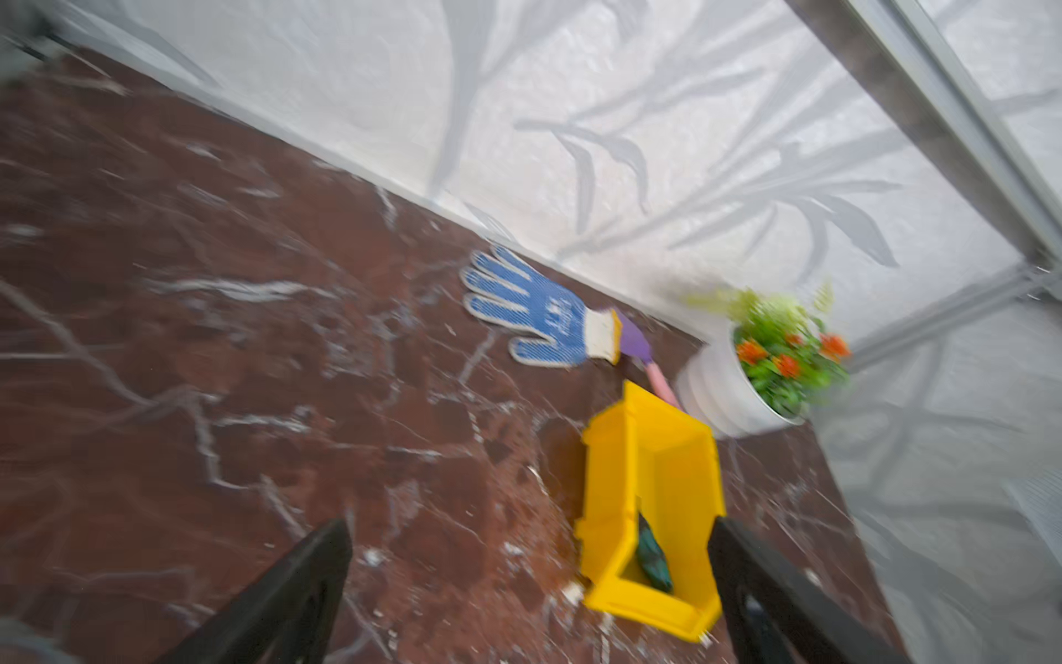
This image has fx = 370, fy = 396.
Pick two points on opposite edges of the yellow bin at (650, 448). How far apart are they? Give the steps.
Real size ≈ 12.9 cm
Edge pixels: (584, 508), (723, 514)
Size in the image = √((723 - 584)² + (514 - 508)²) = 139 px
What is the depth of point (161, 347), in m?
0.265
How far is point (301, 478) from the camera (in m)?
0.268
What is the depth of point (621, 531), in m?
0.303
